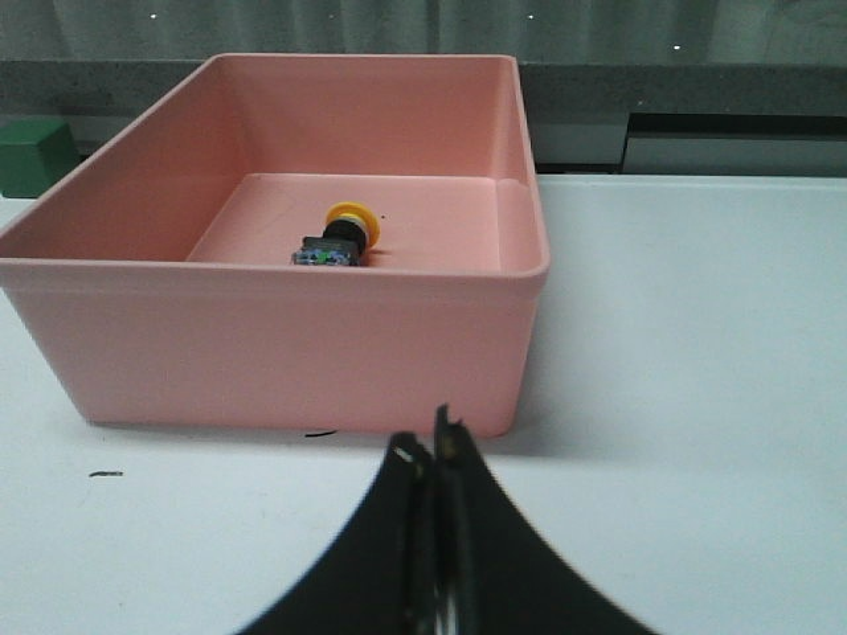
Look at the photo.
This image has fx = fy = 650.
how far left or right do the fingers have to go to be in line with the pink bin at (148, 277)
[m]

left: 0.11

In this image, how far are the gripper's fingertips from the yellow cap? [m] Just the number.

0.34

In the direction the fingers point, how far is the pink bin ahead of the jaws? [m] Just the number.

0.15

